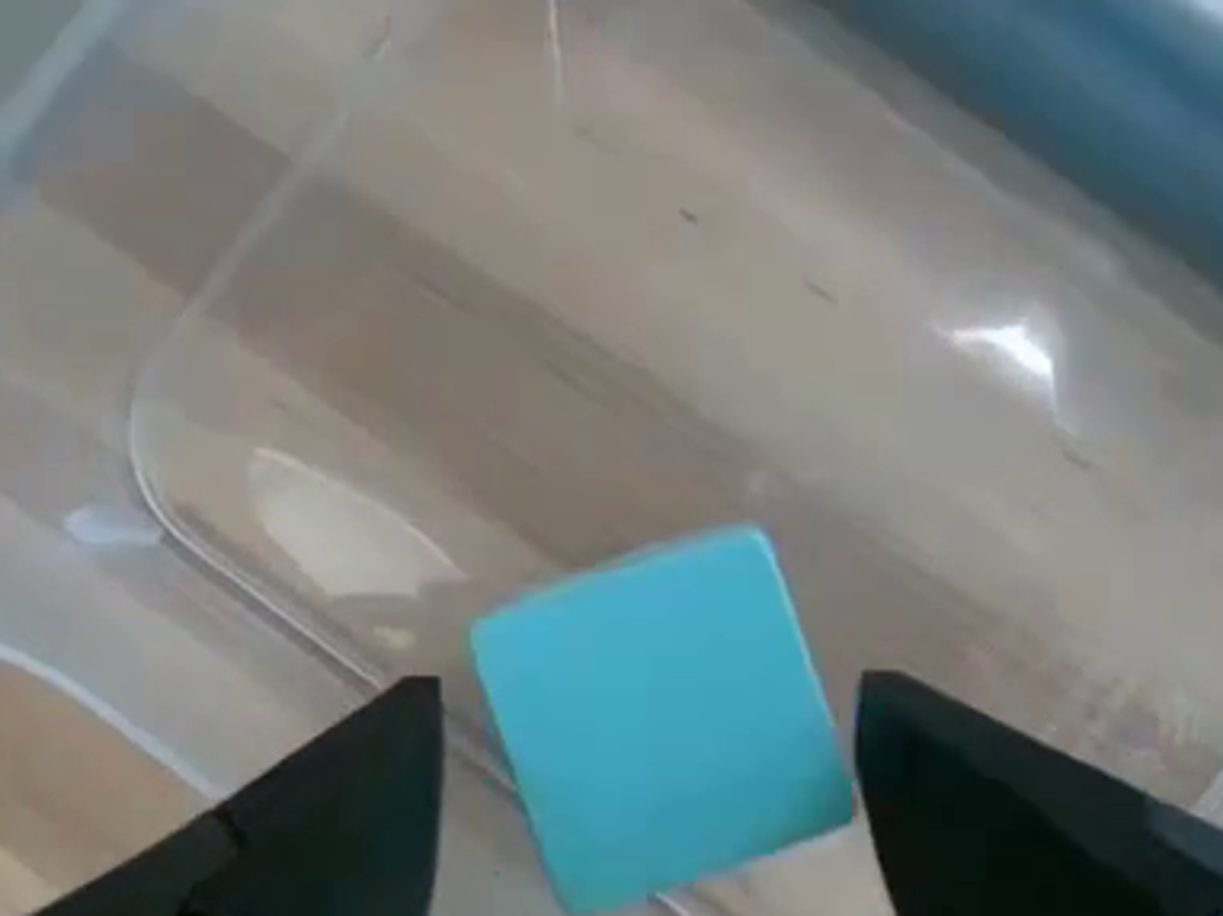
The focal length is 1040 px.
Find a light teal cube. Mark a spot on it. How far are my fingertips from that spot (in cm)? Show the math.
Where the fingertips would meet: pixel (665, 717), depth ≈ 10.9 cm
Light teal cube: pixel (661, 712), depth ≈ 9.9 cm
Ahead = object depth - fingertip depth = 9.9 - 10.9 = -1.0 cm
Right of the fingertips ≈ -0.1 cm
Down from the fingertips ≈ -0.2 cm
Straight-line distance = √(ahead² + right² + down²) = √((-1.0)² + (-0.1)² + (-0.2)²) = 1.0 cm
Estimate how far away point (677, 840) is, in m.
0.098
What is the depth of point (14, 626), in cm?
16.8
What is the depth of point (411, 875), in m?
0.091
